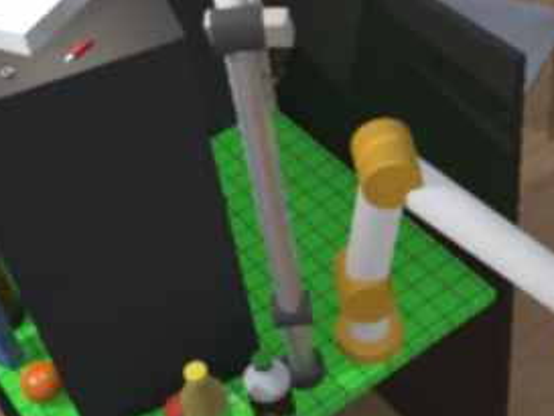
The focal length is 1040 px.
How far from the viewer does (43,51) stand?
123.3 cm

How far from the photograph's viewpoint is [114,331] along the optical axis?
150.1 centimetres

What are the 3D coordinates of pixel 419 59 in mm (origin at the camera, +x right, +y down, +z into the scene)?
(220, -229, 1601)

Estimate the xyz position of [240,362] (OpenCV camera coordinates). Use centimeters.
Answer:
(-5.8, 24.6, 165.3)

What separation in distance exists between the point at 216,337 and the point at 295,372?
0.460 ft

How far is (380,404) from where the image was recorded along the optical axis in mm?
2535

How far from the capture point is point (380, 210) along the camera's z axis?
1439 millimetres

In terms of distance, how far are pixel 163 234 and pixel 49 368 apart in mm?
398

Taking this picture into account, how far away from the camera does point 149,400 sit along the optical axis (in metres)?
1.632

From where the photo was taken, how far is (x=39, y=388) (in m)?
1.650

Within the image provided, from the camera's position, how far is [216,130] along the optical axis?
2.336 m

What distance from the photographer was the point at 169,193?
1.367m

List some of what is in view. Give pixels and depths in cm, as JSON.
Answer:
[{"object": "box", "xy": [11, 5], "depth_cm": 124.8}]
